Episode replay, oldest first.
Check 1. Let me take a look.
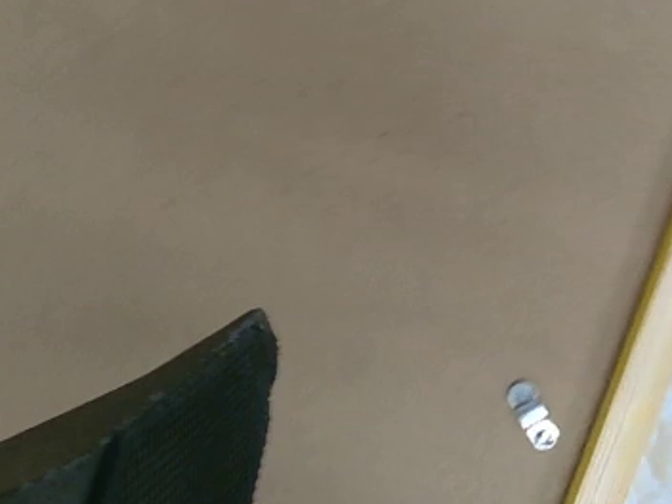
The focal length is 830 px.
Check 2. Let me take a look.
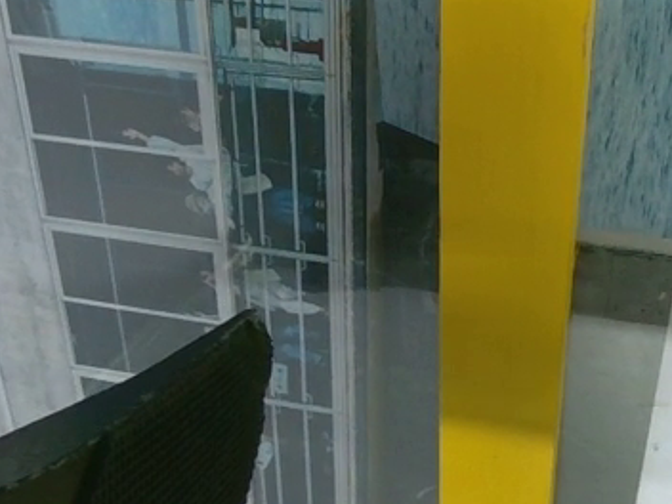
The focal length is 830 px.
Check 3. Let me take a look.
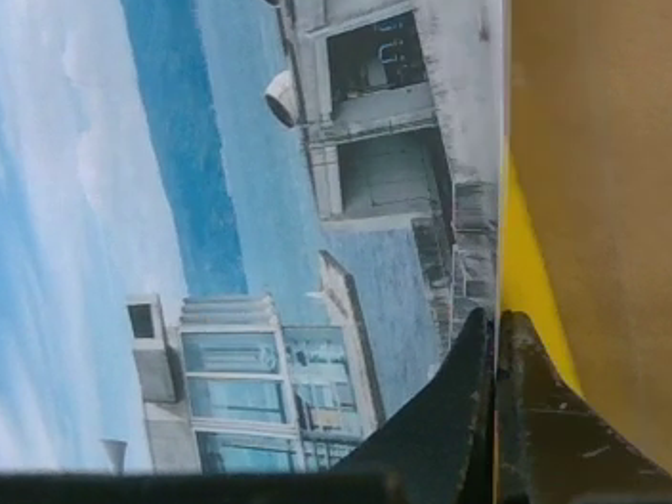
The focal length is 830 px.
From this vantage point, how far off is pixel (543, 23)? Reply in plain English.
155 mm.
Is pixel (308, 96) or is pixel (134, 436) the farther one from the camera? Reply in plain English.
Pixel (134, 436), by depth.
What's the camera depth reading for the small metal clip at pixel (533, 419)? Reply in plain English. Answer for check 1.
The camera is 248 mm from the small metal clip at pixel (533, 419).
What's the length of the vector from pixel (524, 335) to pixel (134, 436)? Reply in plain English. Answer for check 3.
My estimate is 150 mm.
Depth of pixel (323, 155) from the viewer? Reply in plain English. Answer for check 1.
Close to 237 mm.
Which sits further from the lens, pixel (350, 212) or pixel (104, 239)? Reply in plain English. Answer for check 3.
Pixel (104, 239) is deeper.
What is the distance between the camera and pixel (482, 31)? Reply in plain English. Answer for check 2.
Its depth is about 110 mm.
